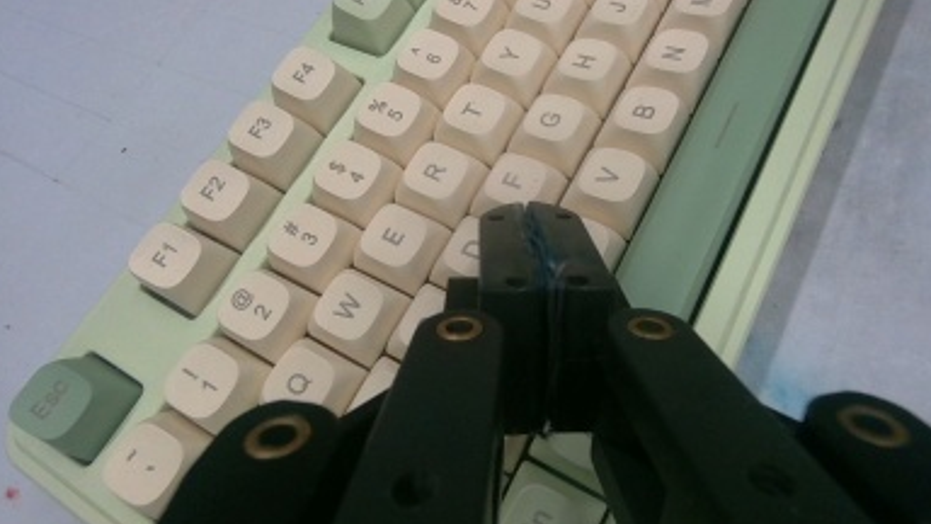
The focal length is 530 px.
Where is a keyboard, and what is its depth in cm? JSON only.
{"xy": [347, 175], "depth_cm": 12.5}
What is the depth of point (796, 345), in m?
0.123
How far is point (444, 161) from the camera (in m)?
0.125
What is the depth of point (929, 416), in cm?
11.2
